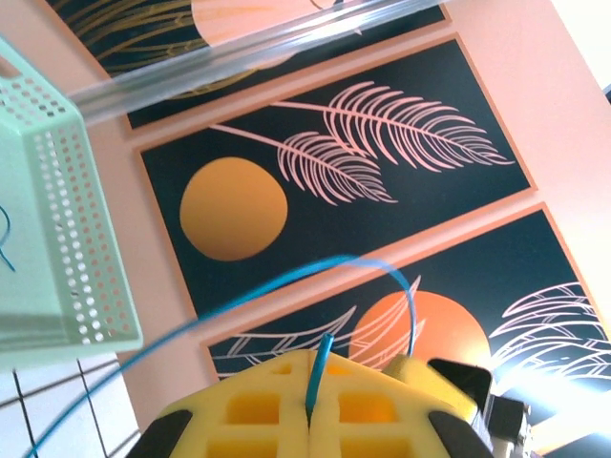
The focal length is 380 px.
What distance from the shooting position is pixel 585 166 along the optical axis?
2.179 ft

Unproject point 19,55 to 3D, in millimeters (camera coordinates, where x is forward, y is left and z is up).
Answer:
(406, 308, 190)

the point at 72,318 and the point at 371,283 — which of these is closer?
the point at 72,318

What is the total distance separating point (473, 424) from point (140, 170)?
630 mm

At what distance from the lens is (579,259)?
63.7 cm

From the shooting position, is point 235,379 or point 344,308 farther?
point 344,308

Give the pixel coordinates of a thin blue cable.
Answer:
(287, 279)

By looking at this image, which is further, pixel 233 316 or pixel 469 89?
pixel 469 89

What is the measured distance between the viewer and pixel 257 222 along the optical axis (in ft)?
2.086

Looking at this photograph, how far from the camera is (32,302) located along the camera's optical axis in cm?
40.0

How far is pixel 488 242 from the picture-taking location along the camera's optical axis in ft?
2.092

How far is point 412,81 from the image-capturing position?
0.682 m

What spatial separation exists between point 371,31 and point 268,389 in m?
0.752

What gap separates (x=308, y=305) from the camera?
24.20 inches

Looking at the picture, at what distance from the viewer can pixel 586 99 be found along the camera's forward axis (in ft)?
2.248

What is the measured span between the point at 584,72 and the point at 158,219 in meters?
0.814

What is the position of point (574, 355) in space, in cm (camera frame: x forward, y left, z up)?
(61.2, -44.3, -20.4)

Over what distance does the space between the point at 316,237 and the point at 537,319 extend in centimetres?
39.1
